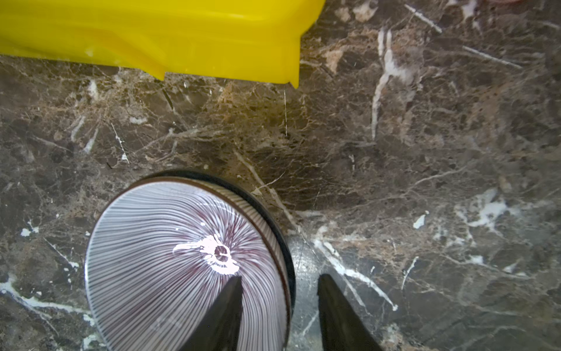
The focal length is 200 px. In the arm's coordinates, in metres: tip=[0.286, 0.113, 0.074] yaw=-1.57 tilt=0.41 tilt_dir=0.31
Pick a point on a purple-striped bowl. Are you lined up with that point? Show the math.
Purple-striped bowl: pixel (184, 232)
Where the gripper would land: (288, 233)
Offset right in the image ≈ -0.064 m
Offset up in the image ≈ 0.013 m
Image right, in the arm's axes = (cos(yaw), sin(yaw)) = (cos(-1.57), sin(-1.57)) = (0.001, -1.000)
Image up, in the arm's axes = (-sin(yaw), cos(yaw)) = (1.000, 0.001)
Move = offset right × image right + offset up × image up = -0.064 × (0.001, -1.000) + 0.013 × (1.000, 0.001) = (0.013, 0.064) m
New position = tip + move = (0.286, 0.113) + (0.013, 0.064) = (0.299, 0.177) m
Length of the move = √(0.013² + 0.064²) = 0.065 m
Lined up (within 0.02 m)? 0.065 ≥ 0.02, so no
